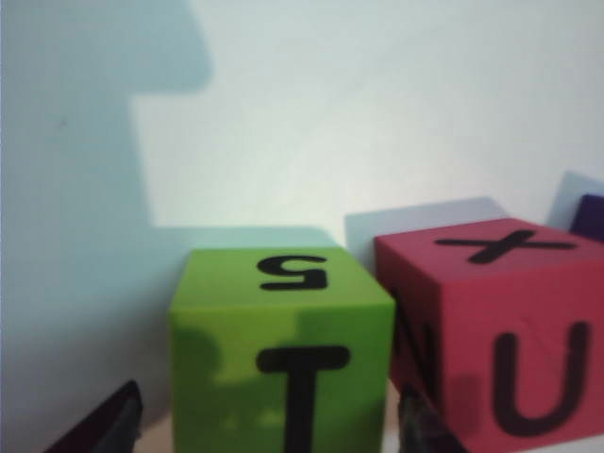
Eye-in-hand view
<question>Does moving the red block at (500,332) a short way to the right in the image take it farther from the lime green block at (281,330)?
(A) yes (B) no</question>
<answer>(A) yes</answer>
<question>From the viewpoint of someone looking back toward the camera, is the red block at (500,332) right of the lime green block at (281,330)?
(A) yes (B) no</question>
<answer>(B) no</answer>
